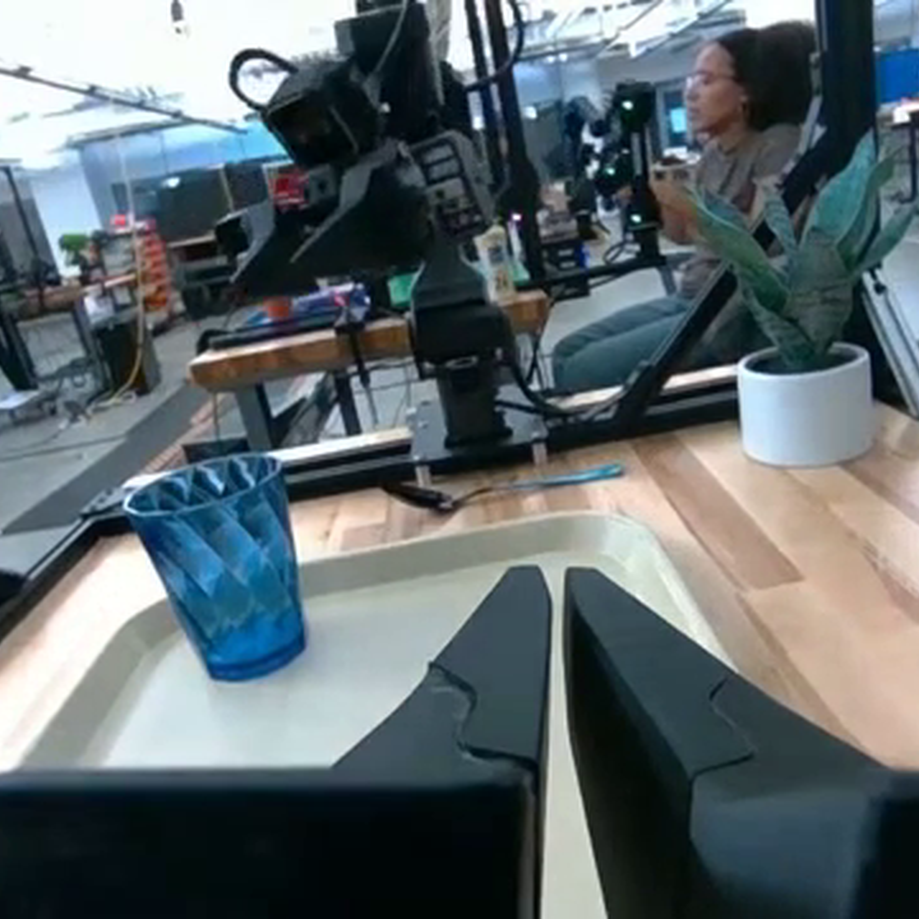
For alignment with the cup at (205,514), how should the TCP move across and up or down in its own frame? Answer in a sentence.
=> The alignment correction needed for the cup at (205,514) in the gripper's frame is 17 cm to the left and 12 cm down.
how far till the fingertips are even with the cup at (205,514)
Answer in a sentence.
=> The fingertips would come level with the cup at (205,514) after a forward move of 31 cm.
